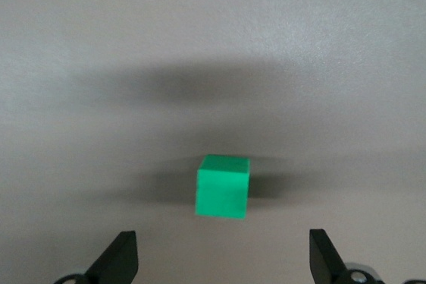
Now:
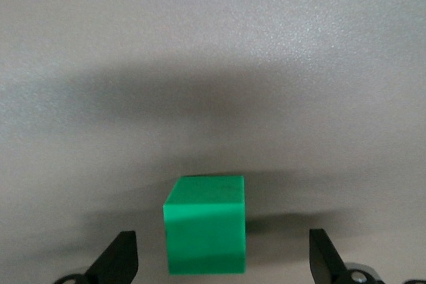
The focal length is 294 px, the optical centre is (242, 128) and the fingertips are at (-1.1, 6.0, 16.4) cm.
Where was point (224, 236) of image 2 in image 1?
[233, 194]
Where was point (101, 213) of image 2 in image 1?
[149, 173]
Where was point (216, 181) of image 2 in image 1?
[230, 157]
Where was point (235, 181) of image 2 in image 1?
[243, 160]
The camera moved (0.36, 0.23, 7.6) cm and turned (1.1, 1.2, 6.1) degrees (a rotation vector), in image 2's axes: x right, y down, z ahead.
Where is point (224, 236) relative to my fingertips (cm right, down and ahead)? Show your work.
Same point in image 1: (233, 194)
Lens distortion: small
Without the rotation = (233, 194) rotated by (-1.1, -1.2, -6.1) degrees = (234, 201)
Parallax in y = 201 − 236 = -35 px
Pixels from centre = 201 − 128 = 73 px
Depth = (focal length × move down − pixels from centre × move ahead) / parallax = (294 × 0.23 − 73 × 7.6) / (-35) = (67.62 − 554.8) / (-35) = -487.18 / (-35) = 13.9 cm
Right of the camera = (x − centre x) × depth / focal length = (224 − 242) × 13.9 / 294 = -0.9 cm
Down from the camera = (y − centre y) × depth / focal length = (236 − 128) × 13.9 / 294 = 5.1 cm
From the fingertips = (right, down, depth) − fingertips = (-0.9, 5.1, 13.9) − (-1.1, 6.0, 16.4) = (0.2, -0.9, -2.5) cm
Would the fingertips close on that exact spot? maybe
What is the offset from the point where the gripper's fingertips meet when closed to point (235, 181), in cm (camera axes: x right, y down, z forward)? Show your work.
Same point in image 1: (243, 160)
Lens distortion: small
Without the rotation = (243, 160) rotated by (-1.1, -1.2, -6.1) degrees = (241, 166)
Parallax in y = 166 − 181 = -15 px
Pixels from centre = 166 − 128 = 38 px
Depth = (focal length × move down − pixels from centre × move ahead) / parallax = (294 × 0.23 − 38 × 7.6) / (-15) = (67.62 − 288.8) / (-15) = -221.18 / (-15) = 14.7 cm
Right of the camera = (x − centre x) × depth / focal length = (235 − 242) × 14.7 / 294 = -0.3 cm
Down from the camera = (y − centre y) × depth / focal length = (181 − 128) × 14.7 / 294 = 2.6 cm
From the fingertips = (right, down, depth) − fingertips = (-0.3, 2.6, 14.7) − (-1.1, 6.0, 16.4) = (0.8, -3.4, -1.7) cm
Would the fingertips close on that exact spot? no
